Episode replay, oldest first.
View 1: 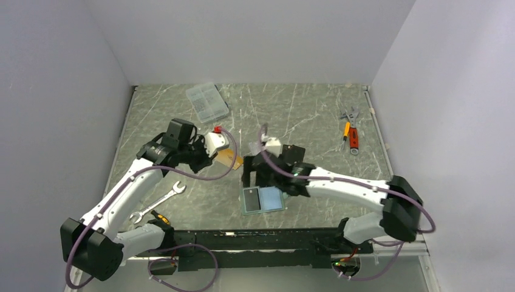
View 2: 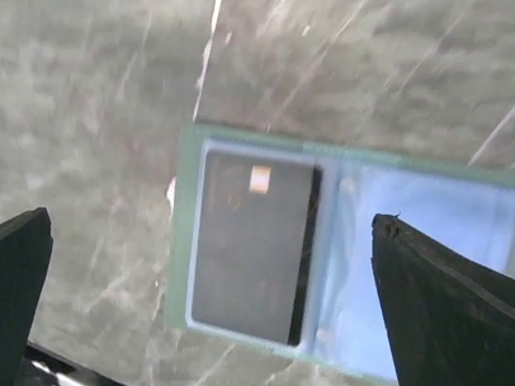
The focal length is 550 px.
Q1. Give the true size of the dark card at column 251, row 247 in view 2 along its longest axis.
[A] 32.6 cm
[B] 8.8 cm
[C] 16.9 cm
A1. [B]

